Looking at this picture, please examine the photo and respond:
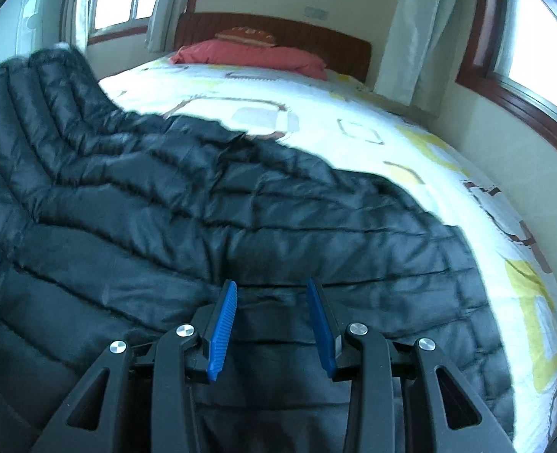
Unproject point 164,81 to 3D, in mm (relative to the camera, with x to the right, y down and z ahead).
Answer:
(-379, -490, 608)

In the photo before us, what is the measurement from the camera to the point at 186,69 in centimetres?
84.5

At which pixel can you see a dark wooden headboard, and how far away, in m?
(345, 44), 1.283 m

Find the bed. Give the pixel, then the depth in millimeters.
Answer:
[383,132], 520 millimeters

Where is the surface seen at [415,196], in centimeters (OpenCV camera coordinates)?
(20.3, -4.5, 30.2)

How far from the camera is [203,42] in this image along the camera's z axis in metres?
1.02

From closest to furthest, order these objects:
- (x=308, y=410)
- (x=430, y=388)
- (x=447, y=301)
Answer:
1. (x=430, y=388)
2. (x=308, y=410)
3. (x=447, y=301)

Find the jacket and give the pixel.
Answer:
(192, 219)

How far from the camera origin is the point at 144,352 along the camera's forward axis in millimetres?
62

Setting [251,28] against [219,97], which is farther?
[251,28]

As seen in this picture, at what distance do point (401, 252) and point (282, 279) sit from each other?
10.4cm

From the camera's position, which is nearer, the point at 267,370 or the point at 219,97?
the point at 267,370

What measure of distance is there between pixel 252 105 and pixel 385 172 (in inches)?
12.54

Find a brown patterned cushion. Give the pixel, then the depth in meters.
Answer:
[248, 34], 1.024 meters

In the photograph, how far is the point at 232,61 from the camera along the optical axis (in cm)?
100.2

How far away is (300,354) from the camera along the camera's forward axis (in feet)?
0.34

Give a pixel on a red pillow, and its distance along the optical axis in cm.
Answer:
(253, 57), 101.6 cm

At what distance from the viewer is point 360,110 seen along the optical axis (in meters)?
0.66

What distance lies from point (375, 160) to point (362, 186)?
6.63 inches

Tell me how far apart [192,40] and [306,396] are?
1.94 metres

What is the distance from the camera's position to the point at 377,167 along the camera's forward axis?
13.56 inches

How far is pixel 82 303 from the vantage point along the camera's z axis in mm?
92
